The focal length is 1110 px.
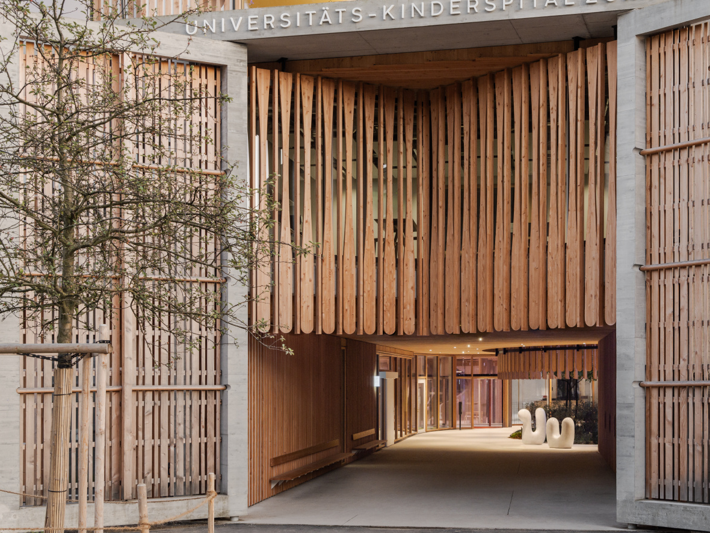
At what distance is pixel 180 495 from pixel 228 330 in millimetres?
2170

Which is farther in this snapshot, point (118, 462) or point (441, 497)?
point (441, 497)

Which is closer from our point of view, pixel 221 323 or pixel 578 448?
pixel 221 323

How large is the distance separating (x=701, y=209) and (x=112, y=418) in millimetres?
7911

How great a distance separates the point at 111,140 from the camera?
29.2 ft

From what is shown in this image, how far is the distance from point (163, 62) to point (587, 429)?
60.3 feet

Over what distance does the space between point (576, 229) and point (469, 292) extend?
2.01 meters

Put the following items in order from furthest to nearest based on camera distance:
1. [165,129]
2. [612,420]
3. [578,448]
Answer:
[578,448] → [612,420] → [165,129]

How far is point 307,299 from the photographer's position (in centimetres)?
1617

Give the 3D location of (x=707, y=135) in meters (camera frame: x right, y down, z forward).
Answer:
(4.33, -1.60, 13.26)

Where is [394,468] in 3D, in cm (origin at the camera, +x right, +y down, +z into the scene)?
(81, 400, 2257)

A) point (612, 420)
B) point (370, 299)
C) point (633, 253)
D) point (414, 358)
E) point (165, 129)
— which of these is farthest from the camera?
point (414, 358)

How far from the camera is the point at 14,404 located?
14595 mm

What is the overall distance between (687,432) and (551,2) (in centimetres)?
575

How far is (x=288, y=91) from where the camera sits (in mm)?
16292

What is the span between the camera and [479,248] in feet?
53.0

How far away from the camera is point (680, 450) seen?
44.1 ft

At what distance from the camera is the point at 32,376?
48.2ft

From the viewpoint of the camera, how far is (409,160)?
1692cm

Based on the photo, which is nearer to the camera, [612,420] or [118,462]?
[118,462]

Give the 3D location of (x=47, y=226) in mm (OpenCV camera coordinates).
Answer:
(-2371, -327, 8973)

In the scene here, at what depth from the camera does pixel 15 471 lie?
14.7 meters

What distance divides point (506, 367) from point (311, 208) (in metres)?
14.5
